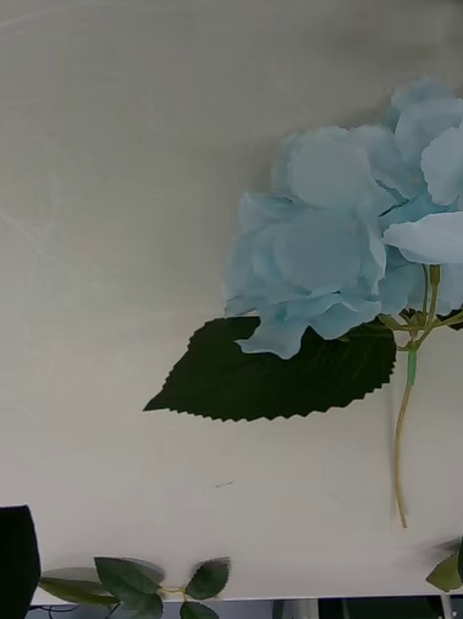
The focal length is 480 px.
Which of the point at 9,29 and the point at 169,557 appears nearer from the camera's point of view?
the point at 9,29

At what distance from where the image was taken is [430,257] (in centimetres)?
15.5

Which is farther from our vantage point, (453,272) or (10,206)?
(10,206)

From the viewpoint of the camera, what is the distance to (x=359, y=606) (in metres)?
0.571

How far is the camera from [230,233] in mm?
229

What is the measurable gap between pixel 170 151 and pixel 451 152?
0.115 m

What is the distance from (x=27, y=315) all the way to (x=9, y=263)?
0.100ft

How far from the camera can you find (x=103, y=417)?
0.970 ft

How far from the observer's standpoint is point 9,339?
26.5cm

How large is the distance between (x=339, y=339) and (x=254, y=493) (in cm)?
18.6

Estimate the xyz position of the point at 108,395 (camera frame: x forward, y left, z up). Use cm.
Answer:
(28.6, 7.2, -5.0)

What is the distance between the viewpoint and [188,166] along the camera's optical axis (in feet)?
0.694

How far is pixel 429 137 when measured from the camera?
20.0 centimetres

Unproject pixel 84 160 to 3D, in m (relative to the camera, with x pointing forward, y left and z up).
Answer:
(0.211, 0.065, 0.066)

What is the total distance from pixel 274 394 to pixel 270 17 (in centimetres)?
14.5

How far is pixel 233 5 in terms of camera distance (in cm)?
17.7

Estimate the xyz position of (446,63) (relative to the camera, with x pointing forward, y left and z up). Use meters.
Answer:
(0.186, -0.088, 0.101)

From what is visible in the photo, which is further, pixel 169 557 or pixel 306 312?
pixel 169 557

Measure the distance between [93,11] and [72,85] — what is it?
0.096 feet

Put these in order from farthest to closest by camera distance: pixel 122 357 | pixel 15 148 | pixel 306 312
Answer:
pixel 122 357
pixel 15 148
pixel 306 312

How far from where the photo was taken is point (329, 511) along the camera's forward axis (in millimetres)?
344

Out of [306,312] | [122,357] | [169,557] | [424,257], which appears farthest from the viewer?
[169,557]

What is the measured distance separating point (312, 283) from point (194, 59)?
102 millimetres
